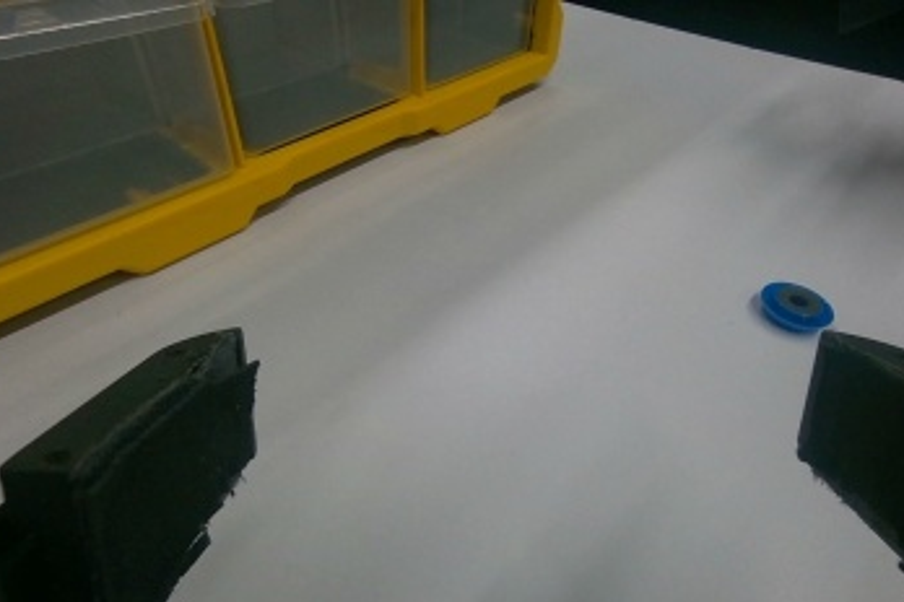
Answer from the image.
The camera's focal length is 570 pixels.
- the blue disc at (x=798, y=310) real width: 29 mm
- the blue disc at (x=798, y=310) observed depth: 234 mm
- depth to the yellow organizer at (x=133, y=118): 218 mm
